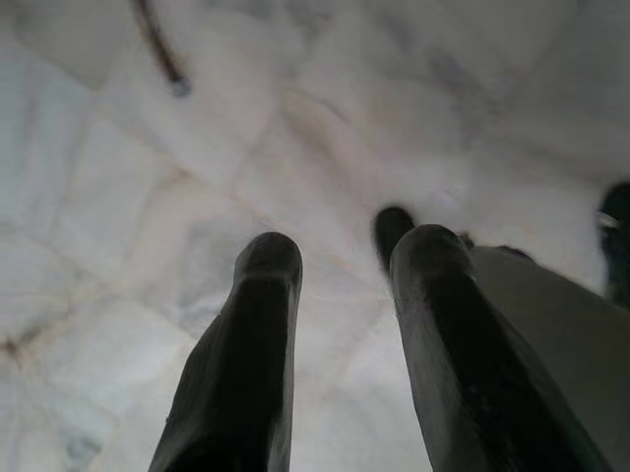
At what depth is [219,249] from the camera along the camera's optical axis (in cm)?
65.2

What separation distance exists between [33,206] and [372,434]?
684mm

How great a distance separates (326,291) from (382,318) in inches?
3.81

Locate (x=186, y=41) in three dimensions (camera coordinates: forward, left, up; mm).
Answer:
(610, 201, 294)

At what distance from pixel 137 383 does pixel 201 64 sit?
0.55 metres

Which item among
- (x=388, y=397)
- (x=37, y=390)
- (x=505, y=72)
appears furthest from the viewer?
(x=37, y=390)

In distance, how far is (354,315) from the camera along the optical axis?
0.64m

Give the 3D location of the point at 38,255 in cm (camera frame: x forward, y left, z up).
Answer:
(69.2, 48.3, -3.5)

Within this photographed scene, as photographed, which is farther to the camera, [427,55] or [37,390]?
[37,390]

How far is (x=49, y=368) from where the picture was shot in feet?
2.37

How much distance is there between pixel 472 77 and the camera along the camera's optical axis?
568 mm

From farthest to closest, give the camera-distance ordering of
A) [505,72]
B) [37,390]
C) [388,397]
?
1. [37,390]
2. [388,397]
3. [505,72]

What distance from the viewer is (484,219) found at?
59.3 cm

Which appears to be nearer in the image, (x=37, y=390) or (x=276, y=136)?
(x=276, y=136)

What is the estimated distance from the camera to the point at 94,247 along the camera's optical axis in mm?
677

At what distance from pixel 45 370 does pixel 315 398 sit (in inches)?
19.42

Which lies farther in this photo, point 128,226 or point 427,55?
point 128,226

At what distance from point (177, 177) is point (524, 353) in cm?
64.5

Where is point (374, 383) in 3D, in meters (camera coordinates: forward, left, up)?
(0.647, -0.089, -0.238)

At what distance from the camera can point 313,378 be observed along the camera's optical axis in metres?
0.66

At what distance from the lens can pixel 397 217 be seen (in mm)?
593

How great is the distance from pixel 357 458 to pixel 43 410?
1.901 feet

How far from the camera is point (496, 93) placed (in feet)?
1.86
